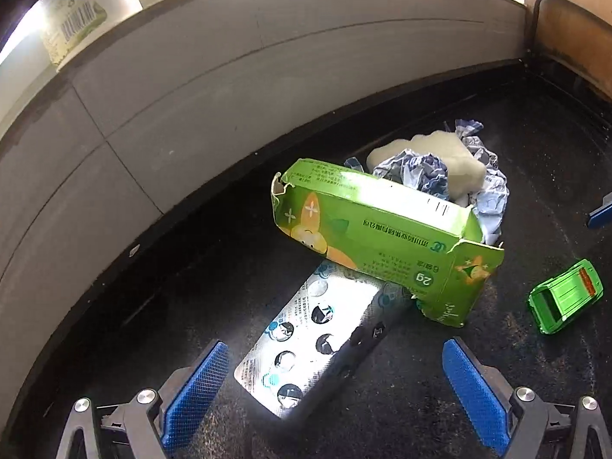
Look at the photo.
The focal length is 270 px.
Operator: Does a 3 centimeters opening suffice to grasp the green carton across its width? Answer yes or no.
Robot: no
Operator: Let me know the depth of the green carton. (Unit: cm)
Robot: 11.9
